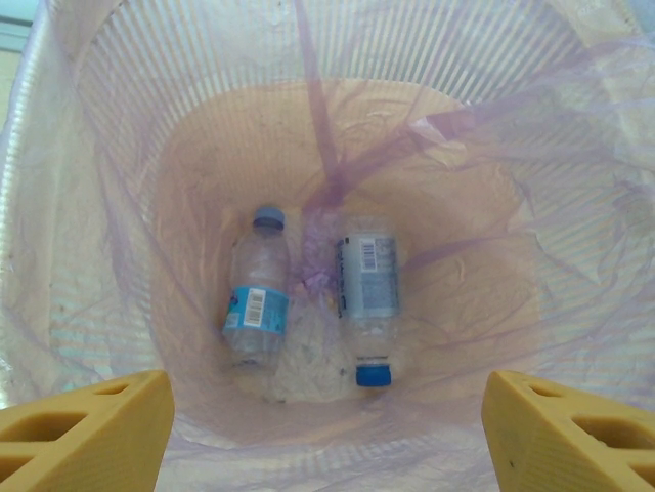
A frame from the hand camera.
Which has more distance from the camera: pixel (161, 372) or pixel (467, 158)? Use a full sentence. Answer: Seen from the camera, of pixel (467, 158) and pixel (161, 372) the further one is pixel (467, 158).
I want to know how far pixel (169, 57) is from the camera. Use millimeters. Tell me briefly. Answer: The depth at pixel (169, 57) is 207 mm.
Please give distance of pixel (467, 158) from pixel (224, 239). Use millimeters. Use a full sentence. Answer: The real-world distance between pixel (467, 158) and pixel (224, 239) is approximately 226 mm.
